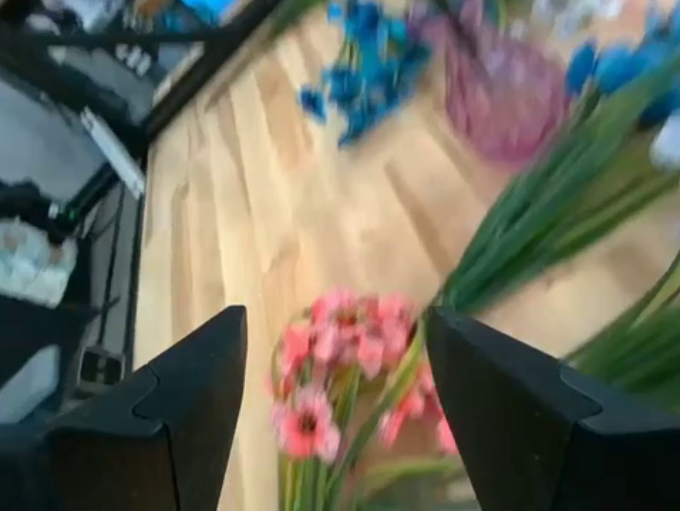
What's the distance from the claw tips to the pink spray at (342, 360)? 139mm
